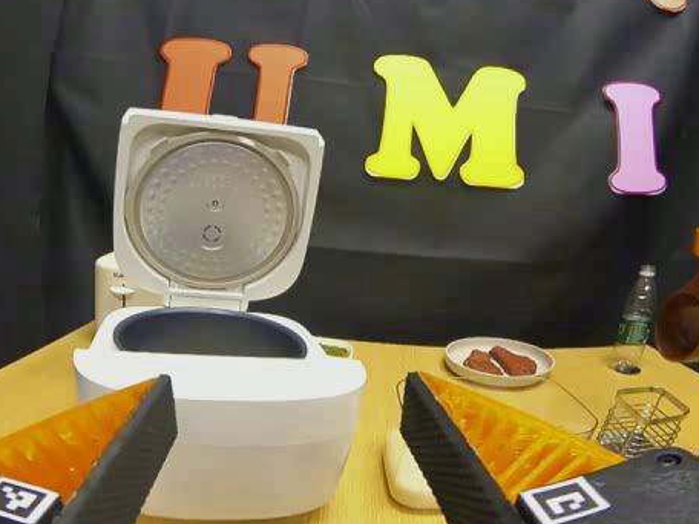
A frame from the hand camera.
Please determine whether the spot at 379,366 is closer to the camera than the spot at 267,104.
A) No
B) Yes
B
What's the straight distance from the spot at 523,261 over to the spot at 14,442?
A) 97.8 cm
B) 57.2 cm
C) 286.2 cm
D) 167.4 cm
A
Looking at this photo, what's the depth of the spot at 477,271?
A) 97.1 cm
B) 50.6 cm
A
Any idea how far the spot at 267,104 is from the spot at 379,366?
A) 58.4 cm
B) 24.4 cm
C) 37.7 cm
A
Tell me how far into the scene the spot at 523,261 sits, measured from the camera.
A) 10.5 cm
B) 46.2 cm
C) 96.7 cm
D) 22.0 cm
C
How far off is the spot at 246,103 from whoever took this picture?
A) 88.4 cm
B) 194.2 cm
A
